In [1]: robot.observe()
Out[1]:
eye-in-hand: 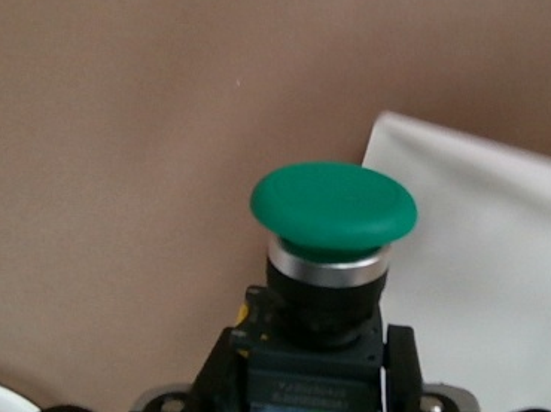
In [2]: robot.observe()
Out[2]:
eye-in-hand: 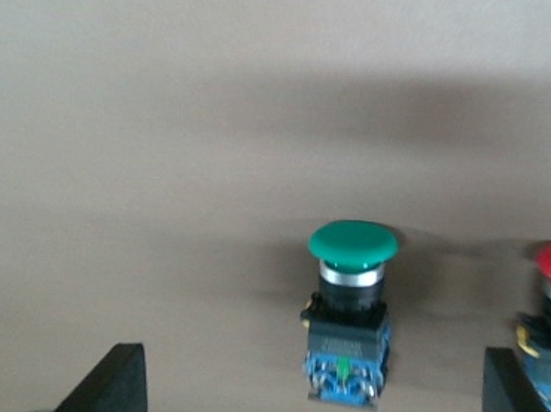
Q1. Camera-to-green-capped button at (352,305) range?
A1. 25.4 cm.

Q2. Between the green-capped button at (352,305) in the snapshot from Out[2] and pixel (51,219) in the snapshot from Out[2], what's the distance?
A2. 17.1 cm.

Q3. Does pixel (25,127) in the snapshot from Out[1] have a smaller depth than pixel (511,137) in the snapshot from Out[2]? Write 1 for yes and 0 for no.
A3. 0

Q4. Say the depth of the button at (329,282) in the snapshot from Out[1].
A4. 13.6 cm.

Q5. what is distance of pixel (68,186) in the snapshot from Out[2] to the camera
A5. 31.6 cm.

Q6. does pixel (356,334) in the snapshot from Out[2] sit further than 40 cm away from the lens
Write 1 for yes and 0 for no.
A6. 0

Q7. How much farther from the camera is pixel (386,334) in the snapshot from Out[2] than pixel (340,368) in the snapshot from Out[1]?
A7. 12.6 cm.

